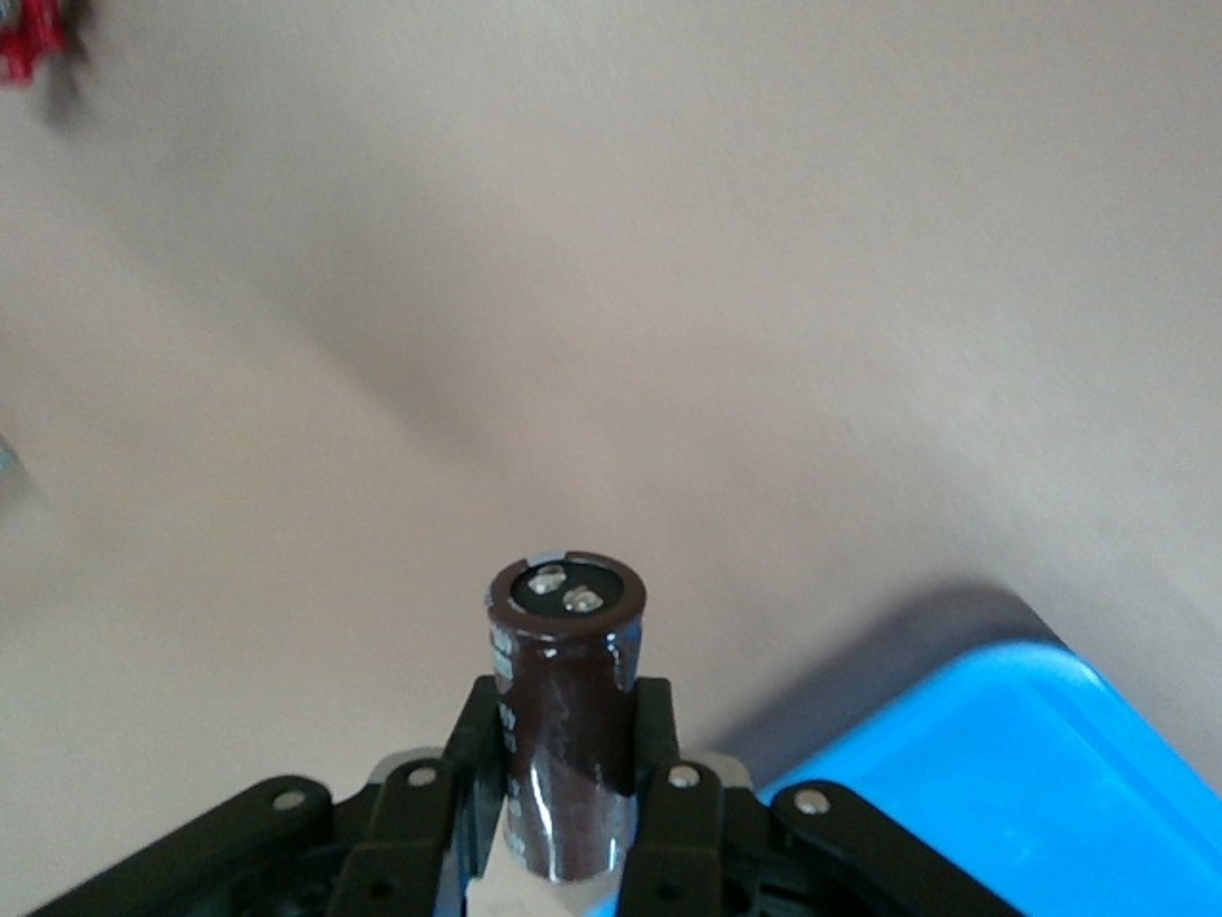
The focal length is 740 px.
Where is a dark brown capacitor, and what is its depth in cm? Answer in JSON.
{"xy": [566, 658], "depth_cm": 12.3}
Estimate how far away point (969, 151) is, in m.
0.239
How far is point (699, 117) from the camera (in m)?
0.241
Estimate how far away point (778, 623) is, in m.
0.306
